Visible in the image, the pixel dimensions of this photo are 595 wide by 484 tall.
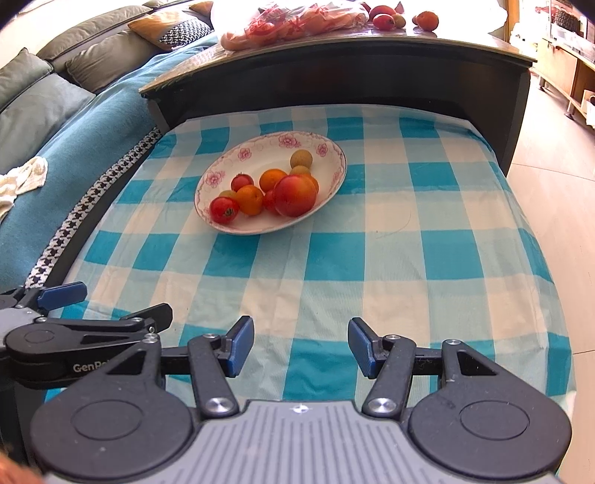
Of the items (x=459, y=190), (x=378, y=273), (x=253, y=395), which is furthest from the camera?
(x=459, y=190)

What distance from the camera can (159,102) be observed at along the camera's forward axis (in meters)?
0.398

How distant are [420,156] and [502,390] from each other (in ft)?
1.074

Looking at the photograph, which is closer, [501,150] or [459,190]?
[459,190]

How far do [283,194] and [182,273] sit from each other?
0.464 feet

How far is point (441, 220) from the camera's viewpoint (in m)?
0.253

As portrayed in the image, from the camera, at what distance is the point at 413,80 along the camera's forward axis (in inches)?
12.27

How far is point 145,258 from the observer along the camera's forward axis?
1.016 feet

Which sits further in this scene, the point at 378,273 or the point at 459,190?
the point at 459,190

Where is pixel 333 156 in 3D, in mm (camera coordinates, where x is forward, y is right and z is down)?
(313, 40, -122)

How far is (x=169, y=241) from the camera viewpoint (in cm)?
31.8

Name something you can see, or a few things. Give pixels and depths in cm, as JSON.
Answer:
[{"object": "dark raised table", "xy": [334, 56], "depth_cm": 30.4}, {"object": "plastic bag", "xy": [290, 24], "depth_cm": 28.4}]

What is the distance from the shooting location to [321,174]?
0.320 m

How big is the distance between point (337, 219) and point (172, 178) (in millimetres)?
279

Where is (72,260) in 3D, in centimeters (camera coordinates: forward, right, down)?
(31.7, -34.8, 0.2)

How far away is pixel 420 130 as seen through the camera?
34.6cm

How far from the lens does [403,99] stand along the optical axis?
1.121 feet

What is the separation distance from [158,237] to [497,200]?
411 millimetres
